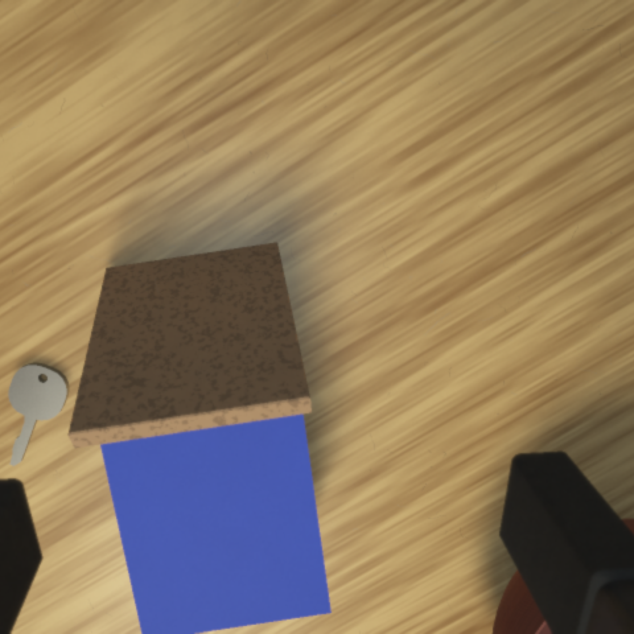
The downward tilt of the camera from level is 77°.
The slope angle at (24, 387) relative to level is 0°.
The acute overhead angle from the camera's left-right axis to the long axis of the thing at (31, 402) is 66°.
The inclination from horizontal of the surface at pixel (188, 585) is 0°.
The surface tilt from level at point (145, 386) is 62°.
